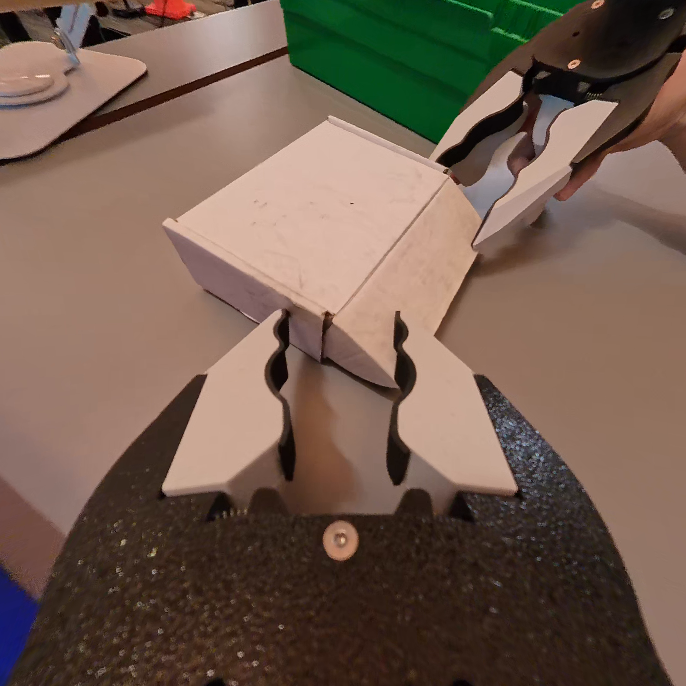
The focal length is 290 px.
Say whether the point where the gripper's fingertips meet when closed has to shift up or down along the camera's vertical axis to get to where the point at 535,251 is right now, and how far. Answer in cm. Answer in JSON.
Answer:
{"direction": "up", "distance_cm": 6.5}

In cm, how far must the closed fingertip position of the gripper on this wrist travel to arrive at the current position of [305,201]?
7.7

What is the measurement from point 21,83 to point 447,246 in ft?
1.490

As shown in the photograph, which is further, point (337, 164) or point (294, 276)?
point (337, 164)

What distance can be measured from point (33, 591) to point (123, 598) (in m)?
0.138

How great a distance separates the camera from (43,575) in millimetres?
123

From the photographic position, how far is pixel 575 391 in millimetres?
186

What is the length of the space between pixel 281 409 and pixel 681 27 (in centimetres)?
28.4

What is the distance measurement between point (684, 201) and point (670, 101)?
191mm

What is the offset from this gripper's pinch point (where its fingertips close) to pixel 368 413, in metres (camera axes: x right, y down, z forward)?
(0.015, 0.056, 0.016)

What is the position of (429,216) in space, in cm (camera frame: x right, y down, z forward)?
(5.5, -8.0, 18.2)

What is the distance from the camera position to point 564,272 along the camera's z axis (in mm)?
238

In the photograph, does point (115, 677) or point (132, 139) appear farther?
point (132, 139)

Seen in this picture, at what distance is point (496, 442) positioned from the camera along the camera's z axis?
0.072m

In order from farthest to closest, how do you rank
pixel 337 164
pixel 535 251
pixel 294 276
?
pixel 535 251 → pixel 337 164 → pixel 294 276

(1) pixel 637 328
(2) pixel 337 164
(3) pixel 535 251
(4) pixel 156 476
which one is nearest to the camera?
(4) pixel 156 476

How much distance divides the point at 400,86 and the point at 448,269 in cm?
25.8

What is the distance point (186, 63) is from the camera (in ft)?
1.219

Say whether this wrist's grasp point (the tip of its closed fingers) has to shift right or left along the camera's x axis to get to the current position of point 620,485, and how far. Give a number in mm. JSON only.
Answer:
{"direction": "right", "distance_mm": 154}

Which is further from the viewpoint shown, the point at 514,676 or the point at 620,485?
the point at 620,485

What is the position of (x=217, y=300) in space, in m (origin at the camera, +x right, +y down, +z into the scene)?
(-0.087, -0.029, 0.199)

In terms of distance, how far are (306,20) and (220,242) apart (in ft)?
1.226

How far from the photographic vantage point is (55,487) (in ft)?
0.456

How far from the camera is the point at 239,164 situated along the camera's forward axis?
0.276 m

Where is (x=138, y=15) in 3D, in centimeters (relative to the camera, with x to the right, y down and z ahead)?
(-163.0, -260.2, 229.0)

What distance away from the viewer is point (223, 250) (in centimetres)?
15.0

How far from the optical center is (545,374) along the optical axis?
0.625ft
